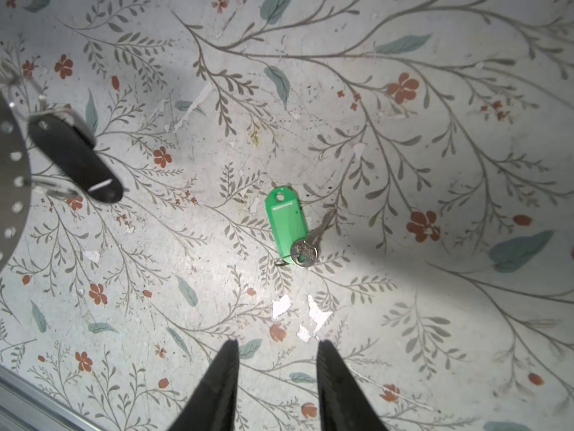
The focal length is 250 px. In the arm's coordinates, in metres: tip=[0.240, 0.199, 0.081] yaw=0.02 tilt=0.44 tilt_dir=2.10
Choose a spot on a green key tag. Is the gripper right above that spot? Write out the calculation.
Green key tag: pixel (287, 221)
Where the gripper would land: (300, 283)
Offset right in the image ~ -0.008 m
Offset up in the image ~ 0.039 m
Image right, in the arm's axes = (cos(yaw), sin(yaw)) = (cos(0.02), sin(0.02)) = (1.000, 0.020)
Image up, in the arm's axes = (-sin(yaw), cos(yaw)) = (-0.020, 1.000)
Move = offset right * image right + offset up * image up = -0.008 * (1.000, 0.020) + 0.039 * (-0.020, 1.000) = (-0.009, 0.039) m
Target = tip + move = (0.240, 0.199) + (-0.009, 0.039) = (0.231, 0.238) m
Distance to move = sqrt((-0.009)**2 + 0.039**2) = 0.040 m
Lined up (within 0.02 m)? 0.040 >= 0.02, so no
